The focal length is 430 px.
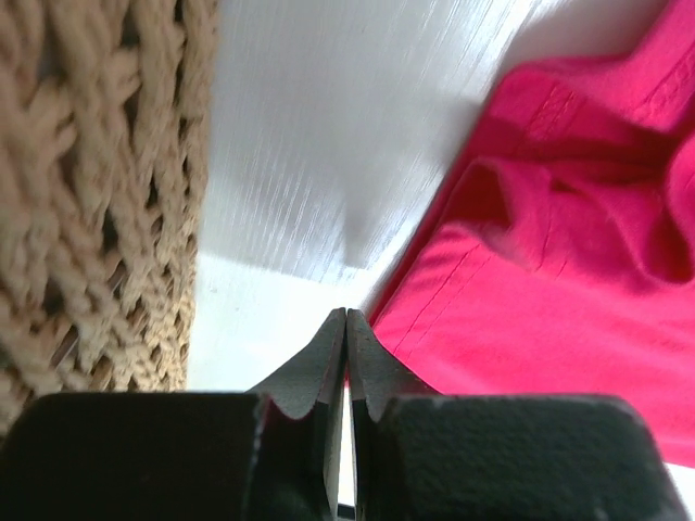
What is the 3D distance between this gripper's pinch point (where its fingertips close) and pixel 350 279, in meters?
0.01

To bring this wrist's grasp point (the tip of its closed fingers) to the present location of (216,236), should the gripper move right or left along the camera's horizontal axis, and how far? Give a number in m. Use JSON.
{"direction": "left", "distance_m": 0.042}

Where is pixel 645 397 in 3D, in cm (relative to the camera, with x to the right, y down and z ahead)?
(12.9, 5.6, 16.9)

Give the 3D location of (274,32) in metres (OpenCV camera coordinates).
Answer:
(-0.016, -0.056, 0.100)

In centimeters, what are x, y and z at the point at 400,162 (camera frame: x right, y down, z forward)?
(1.7, -2.9, 12.1)

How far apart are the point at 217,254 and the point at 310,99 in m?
0.07

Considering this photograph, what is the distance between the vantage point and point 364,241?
0.470ft

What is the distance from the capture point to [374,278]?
0.15 meters

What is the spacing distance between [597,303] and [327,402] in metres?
0.11

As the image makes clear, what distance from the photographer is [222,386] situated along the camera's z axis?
0.23 m

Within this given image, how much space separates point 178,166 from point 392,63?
58 millimetres

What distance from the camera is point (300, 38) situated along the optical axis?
0.10 metres

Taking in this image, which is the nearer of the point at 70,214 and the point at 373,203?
the point at 70,214

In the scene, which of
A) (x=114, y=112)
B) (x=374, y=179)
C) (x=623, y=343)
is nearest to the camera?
(x=114, y=112)

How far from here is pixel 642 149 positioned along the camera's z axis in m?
0.11

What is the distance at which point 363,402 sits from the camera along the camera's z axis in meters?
0.07

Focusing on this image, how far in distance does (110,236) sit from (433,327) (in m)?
0.12

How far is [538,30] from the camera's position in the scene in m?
0.09

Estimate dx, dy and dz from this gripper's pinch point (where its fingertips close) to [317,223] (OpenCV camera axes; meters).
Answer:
(-0.006, -0.031, -0.009)

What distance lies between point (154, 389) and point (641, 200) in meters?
0.17

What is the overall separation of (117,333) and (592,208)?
13.2 centimetres

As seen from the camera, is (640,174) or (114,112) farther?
(640,174)

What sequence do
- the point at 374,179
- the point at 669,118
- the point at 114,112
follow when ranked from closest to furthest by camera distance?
the point at 114,112
the point at 669,118
the point at 374,179

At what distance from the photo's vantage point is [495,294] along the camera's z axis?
0.14 metres

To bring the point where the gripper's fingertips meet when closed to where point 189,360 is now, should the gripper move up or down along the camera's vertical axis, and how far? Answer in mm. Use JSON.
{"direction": "down", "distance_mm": 33}

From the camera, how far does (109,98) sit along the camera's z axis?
63 millimetres

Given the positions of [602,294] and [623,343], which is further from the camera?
[623,343]
